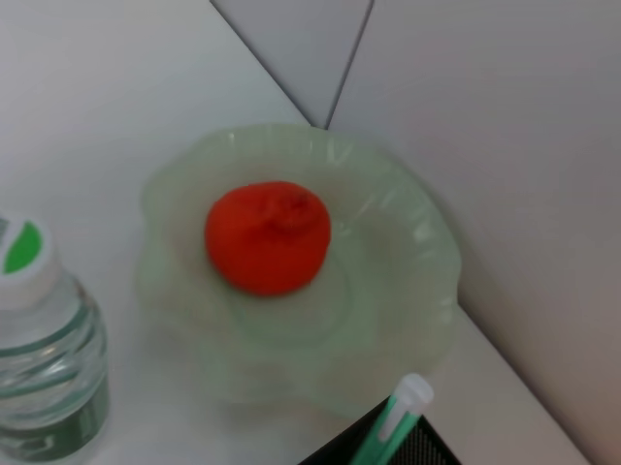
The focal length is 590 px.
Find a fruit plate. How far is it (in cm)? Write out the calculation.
Pixel: (408, 292)
Edges: (144, 247), (456, 289)
Apparent span = √((456 − 144)² + (289 − 247)²) = 315 px
True span ≈ 20.9 cm
Distance from the camera = focal length × true span ÷ apparent span = 590 × 20.9 ÷ 315 = 39.1 cm
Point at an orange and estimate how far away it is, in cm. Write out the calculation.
Pixel: (269, 235)
Edges: (205, 244), (331, 233)
Apparent span = √((331 − 205)² + (244 − 233)²) = 126 px
True span ≈ 8.5 cm
Distance from the camera = focal length × true span ÷ apparent span = 590 × 8.5 ÷ 126 = 39.8 cm
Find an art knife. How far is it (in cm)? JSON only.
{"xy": [398, 418], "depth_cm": 26.4}
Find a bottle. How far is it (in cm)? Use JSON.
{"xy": [39, 330], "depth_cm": 21.7}
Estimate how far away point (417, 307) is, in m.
0.407
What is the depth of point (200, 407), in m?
0.356
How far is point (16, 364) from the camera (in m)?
0.225
